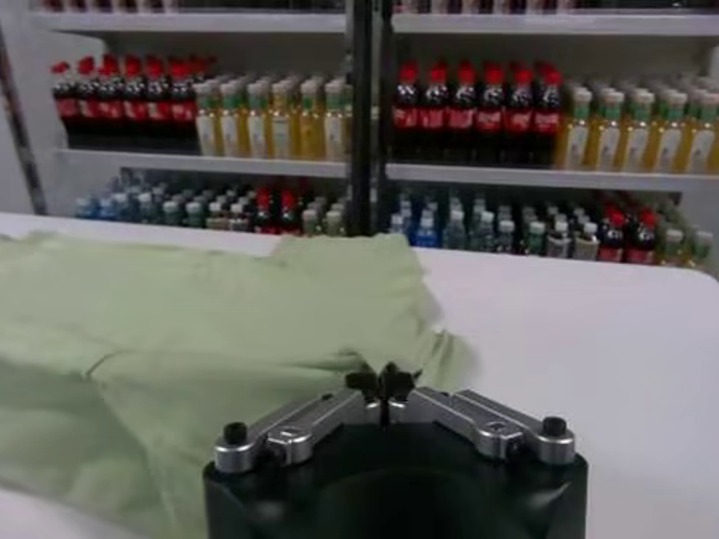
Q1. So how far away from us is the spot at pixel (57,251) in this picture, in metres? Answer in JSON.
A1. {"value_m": 0.58}

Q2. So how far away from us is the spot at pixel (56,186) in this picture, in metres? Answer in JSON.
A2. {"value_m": 1.45}

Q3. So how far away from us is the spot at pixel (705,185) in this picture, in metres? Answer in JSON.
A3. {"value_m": 1.16}

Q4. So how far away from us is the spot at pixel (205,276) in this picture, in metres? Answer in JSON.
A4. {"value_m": 0.53}

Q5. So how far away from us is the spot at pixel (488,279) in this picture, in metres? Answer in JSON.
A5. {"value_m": 0.53}

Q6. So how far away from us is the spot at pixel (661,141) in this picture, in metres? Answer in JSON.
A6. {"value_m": 1.16}

